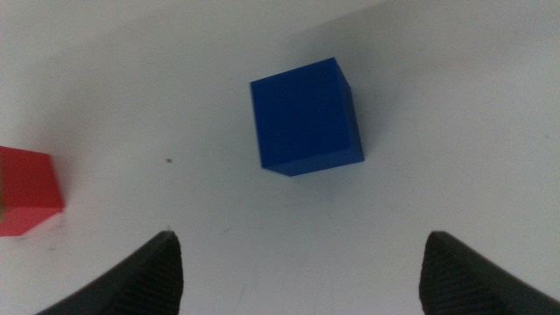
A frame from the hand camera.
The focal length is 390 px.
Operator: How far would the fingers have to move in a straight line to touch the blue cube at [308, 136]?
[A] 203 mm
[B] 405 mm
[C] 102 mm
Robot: C
